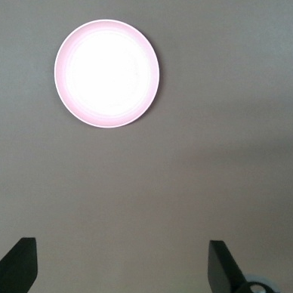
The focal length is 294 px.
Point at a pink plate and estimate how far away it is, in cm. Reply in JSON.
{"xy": [106, 73], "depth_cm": 56.2}
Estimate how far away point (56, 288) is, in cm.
67.7
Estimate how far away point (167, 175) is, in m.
0.61
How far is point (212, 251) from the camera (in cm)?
14.1
